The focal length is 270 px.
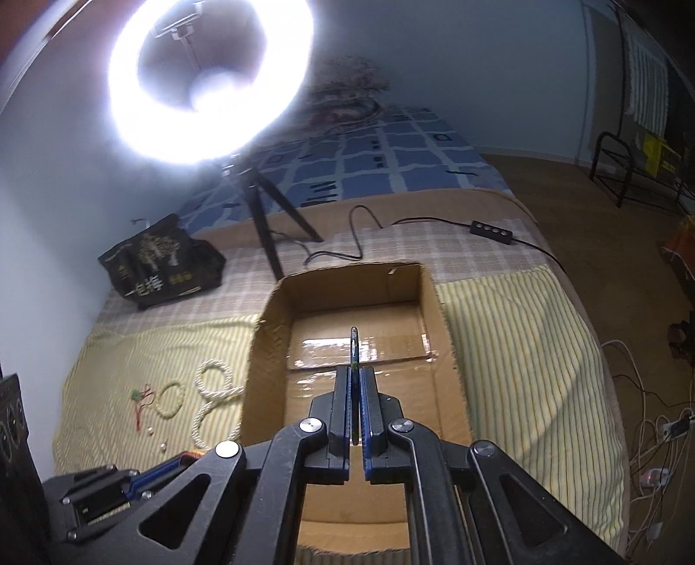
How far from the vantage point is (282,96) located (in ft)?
0.714

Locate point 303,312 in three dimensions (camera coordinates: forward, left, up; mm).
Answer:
(327, 57, -13)

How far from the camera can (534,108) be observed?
1.001 metres

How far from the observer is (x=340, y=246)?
41.2 cm

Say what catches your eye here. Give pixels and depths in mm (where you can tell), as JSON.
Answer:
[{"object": "thin blue bangle", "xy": [354, 346]}, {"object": "box", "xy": [261, 348], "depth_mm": 252}]

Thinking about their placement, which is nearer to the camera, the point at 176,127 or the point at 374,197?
the point at 176,127

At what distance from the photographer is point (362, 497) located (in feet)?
0.618

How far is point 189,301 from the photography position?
15.93 inches

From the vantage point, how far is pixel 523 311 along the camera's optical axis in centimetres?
27.0

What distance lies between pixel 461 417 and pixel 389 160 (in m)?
0.666

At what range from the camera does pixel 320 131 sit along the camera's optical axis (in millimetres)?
887

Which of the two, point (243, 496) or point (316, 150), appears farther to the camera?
point (316, 150)

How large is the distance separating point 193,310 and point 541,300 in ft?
1.677

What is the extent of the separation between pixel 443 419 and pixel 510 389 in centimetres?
7.9

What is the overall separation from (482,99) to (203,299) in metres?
1.663

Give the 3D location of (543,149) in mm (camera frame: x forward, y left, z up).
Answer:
(1196, -1274, 1007)

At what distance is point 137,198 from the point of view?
58.2 centimetres

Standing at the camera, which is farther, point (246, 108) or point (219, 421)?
point (219, 421)
